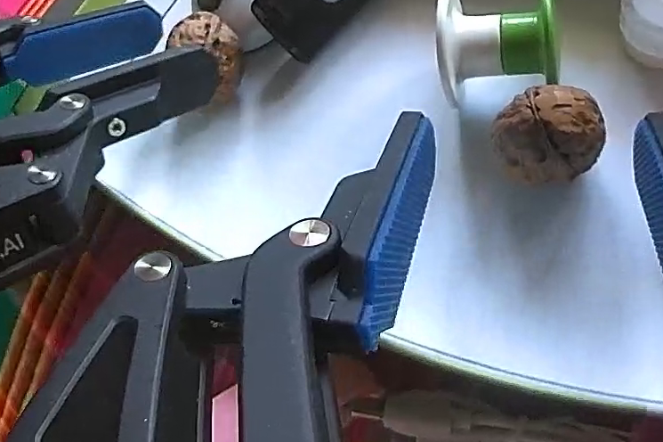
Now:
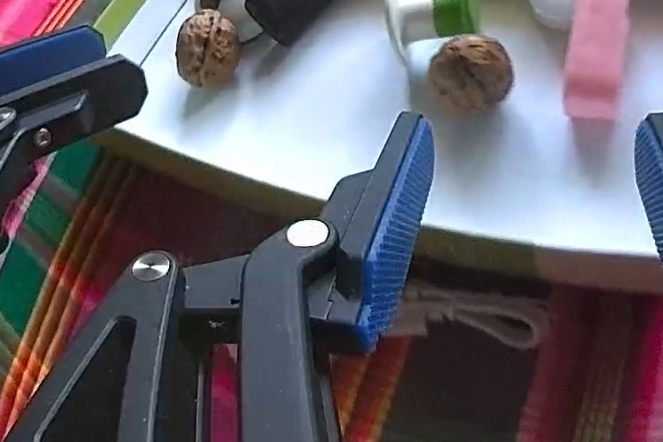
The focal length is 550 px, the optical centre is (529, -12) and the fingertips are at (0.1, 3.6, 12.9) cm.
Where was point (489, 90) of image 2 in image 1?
[575, 163]
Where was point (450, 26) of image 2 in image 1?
[522, 63]
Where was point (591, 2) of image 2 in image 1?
out of view
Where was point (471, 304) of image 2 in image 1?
[537, 437]
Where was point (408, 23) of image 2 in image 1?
[466, 56]
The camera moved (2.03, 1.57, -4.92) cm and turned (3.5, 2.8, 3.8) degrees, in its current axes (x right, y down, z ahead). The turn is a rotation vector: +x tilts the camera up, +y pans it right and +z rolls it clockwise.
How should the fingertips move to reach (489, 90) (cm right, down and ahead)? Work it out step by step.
Match in image 1: (575, 163)
Lens distortion: small
With the camera's turn undone = (575, 163) rotated by (-3.5, -2.8, -3.8) degrees = (562, 197)
Shift in y = 197 - 90 = 107 px
Pixels from centre = 197 - (-12) = 209 px
Depth = (focal length * move down - pixels from centre * move ahead) / shift = (550 * 1.57 - 209 * (-4.92)) / 107 = (863.5 - (-1028.28)) / 107 = 1891.78 / 107 = 17.7 cm
Right of the camera = (x - centre x) * depth / focal length = (489 - 529) * 17.7 / 550 = -1.3 cm
Down from the camera = (y - centre y) * depth / focal length = (90 - (-12)) * 17.7 / 550 = 3.3 cm
From the fingertips = (right, down, depth) - fingertips = (-1.3, 3.3, 17.7) - (0.1, 3.6, 12.9) = (-1.4, -0.3, 4.8) cm
Between the fingers? no
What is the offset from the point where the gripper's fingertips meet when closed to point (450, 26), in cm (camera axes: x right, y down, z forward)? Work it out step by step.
Match in image 1: (522, 63)
Lens distortion: small
With the camera's turn undone = (522, 63) rotated by (-3.5, -2.8, -3.8) degrees = (501, 99)
Shift in y = 99 - 26 = 73 px
Pixels from centre = 99 - (-12) = 111 px
Depth = (focal length * move down - pixels from centre * move ahead) / shift = (550 * 1.57 - 111 * (-4.92)) / 73 = (863.5 - (-546.12)) / 73 = 1409.62 / 73 = 19.3 cm
Right of the camera = (x - centre x) * depth / focal length = (450 - 529) * 19.3 / 550 = -2.8 cm
Down from the camera = (y - centre y) * depth / focal length = (26 - (-12)) * 19.3 / 550 = 1.3 cm
From the fingertips = (right, down, depth) - fingertips = (-2.8, 1.3, 19.3) - (0.1, 3.6, 12.9) = (-2.9, -2.3, 6.4) cm
Between the fingers? no
